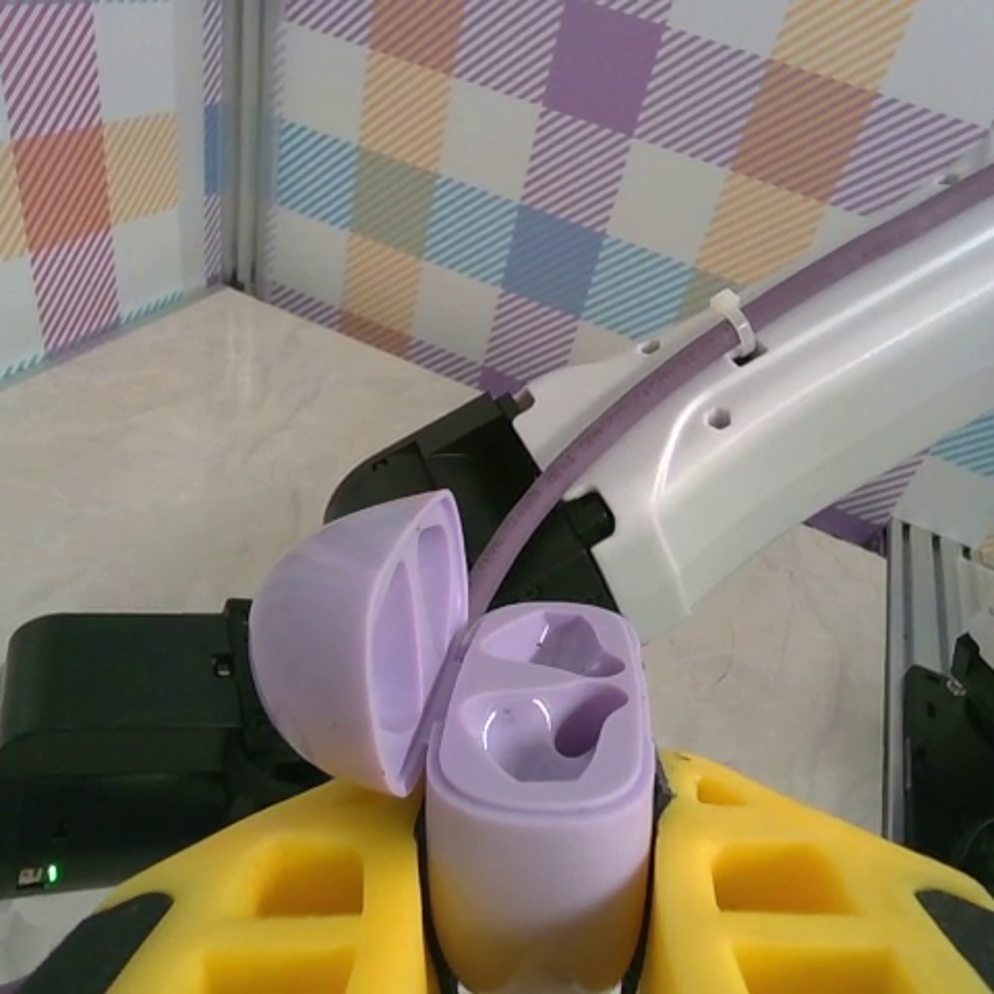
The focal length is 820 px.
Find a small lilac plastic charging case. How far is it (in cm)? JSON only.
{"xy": [531, 736], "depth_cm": 7.4}
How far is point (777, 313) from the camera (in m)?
0.202
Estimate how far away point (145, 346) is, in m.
0.725
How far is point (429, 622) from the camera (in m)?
0.085
